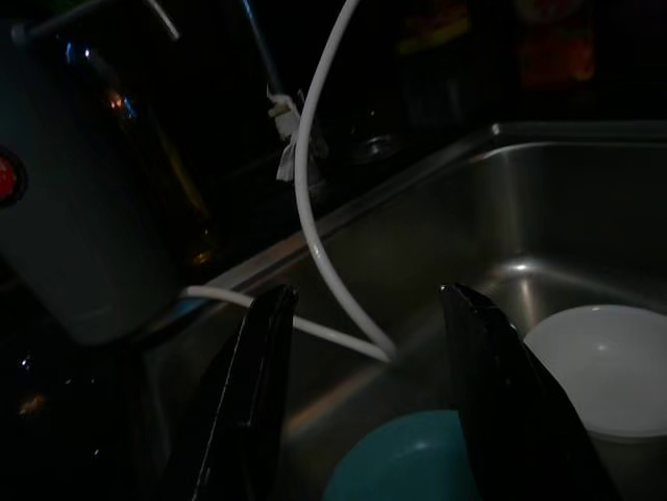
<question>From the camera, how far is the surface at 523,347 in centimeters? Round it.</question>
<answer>About 8 centimeters.</answer>
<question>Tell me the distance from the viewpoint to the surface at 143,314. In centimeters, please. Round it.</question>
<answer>About 36 centimeters.</answer>
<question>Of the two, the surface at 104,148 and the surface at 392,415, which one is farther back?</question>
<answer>The surface at 392,415.</answer>
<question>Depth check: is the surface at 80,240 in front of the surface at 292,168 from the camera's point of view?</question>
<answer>Yes.</answer>
